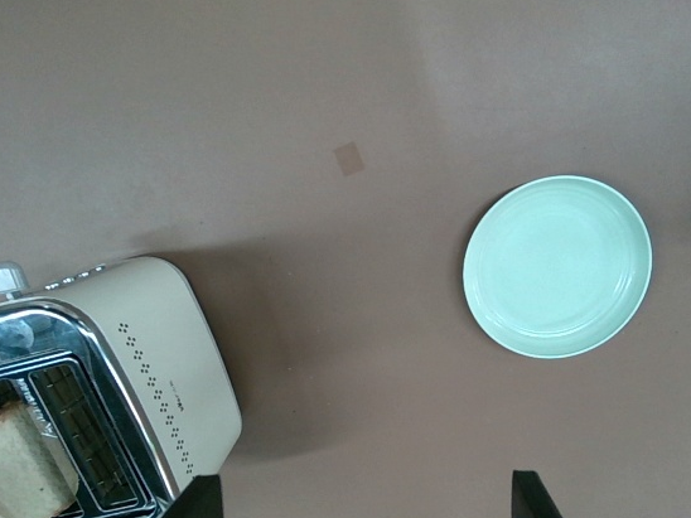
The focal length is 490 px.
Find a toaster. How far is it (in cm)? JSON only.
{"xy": [110, 357], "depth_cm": 38.7}
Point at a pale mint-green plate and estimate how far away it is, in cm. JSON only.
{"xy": [557, 259], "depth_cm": 52.8}
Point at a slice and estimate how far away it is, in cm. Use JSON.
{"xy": [34, 479], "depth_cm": 40.5}
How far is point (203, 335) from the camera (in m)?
0.528
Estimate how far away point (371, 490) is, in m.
0.629
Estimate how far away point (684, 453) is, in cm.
60.2
